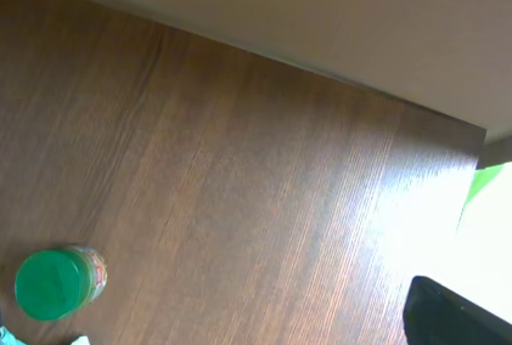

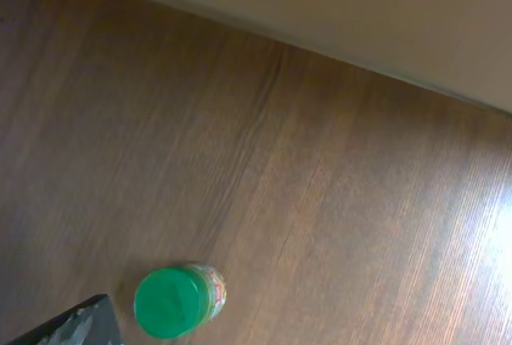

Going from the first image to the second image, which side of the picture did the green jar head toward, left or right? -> right
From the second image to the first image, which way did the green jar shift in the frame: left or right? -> left
